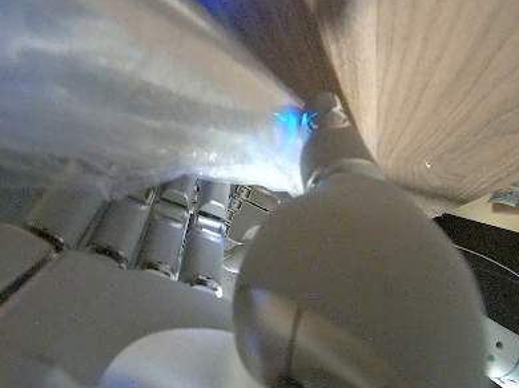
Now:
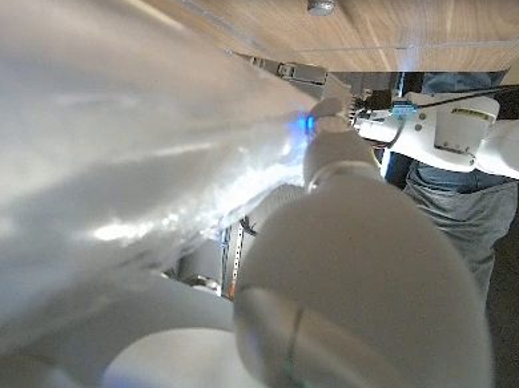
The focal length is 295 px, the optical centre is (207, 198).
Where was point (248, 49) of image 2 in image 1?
hidden
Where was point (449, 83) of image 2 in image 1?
hidden
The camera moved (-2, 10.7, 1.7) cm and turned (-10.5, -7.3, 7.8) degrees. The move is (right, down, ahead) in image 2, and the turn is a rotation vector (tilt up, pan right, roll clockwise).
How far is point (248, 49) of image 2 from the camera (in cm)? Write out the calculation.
In image 1: hidden, so can't triangulate
Depth: about 76.1 cm
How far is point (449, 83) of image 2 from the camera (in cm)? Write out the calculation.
In image 1: hidden, so can't triangulate
Depth: about 89.9 cm
